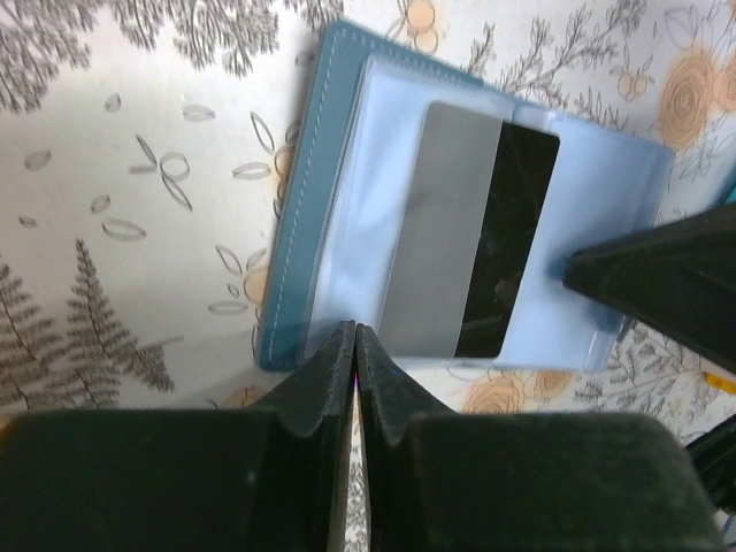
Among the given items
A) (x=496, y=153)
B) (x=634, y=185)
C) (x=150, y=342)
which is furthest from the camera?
(x=634, y=185)

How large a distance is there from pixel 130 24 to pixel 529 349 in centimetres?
16.9

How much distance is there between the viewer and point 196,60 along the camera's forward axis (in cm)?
11.2

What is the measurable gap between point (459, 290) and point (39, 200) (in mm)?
125

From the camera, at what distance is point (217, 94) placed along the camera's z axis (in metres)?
0.117

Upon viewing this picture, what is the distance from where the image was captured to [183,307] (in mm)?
128

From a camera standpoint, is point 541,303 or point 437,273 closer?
point 437,273

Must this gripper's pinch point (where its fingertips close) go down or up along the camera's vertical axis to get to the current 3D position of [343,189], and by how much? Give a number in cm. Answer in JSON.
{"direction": "up", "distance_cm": 4.5}

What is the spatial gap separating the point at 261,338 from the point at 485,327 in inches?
3.24

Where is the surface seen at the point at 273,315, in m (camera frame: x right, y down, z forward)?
(-0.027, 0.011, 0.140)

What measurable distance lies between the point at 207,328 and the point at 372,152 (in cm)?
7.1

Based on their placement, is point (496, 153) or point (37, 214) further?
point (496, 153)

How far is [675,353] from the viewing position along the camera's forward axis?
27.4 centimetres

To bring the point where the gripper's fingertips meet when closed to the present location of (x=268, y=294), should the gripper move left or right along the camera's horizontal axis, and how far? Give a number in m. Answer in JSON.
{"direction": "left", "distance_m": 0.026}

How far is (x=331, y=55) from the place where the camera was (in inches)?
4.70

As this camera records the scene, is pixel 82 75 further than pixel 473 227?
No

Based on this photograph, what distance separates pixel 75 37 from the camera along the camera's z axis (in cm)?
10.0

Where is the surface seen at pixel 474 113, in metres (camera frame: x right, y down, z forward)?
(0.037, -0.053, 0.143)

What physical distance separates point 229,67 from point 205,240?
0.046 metres

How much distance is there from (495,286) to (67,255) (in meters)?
0.134

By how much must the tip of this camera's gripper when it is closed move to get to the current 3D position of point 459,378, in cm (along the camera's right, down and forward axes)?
(4.4, 2.4, 4.0)

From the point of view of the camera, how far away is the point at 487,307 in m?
0.166

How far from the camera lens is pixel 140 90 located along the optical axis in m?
0.108

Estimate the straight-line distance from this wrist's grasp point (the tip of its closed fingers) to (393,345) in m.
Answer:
0.017

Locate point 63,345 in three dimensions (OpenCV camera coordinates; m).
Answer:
(-0.077, 0.017, 0.116)

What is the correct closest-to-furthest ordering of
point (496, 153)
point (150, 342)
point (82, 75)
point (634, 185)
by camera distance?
point (82, 75) < point (150, 342) < point (496, 153) < point (634, 185)

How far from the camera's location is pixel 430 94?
0.135m
